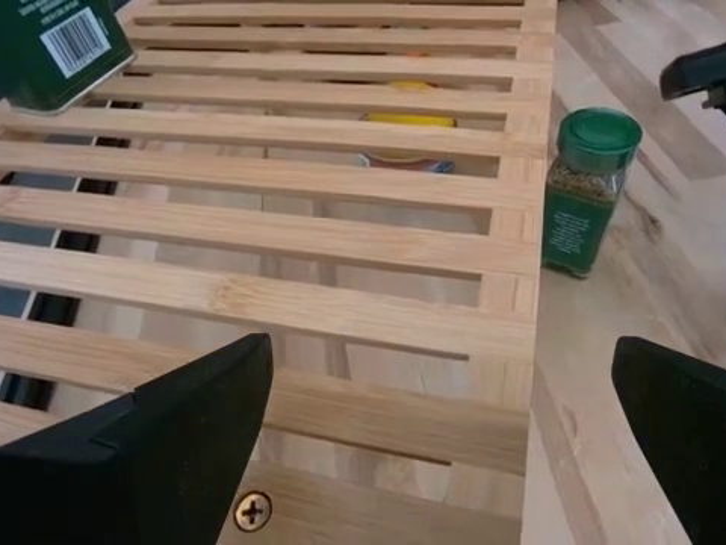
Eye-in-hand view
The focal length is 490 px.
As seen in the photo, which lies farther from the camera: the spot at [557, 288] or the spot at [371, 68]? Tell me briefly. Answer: That would be the spot at [557, 288].
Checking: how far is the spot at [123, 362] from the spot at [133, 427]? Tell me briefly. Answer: The distance is about 7.1cm.
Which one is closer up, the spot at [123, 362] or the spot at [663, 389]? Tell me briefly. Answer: the spot at [663, 389]
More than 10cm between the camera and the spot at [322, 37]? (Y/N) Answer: Y
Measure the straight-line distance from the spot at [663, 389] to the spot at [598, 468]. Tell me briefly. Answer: Straight line: 20.0cm.
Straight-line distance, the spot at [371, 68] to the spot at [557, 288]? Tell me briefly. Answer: Estimated: 20.1cm.
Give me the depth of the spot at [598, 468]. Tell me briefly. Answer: Roughly 25.2cm.
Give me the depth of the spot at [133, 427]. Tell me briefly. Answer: Close to 6.6cm.
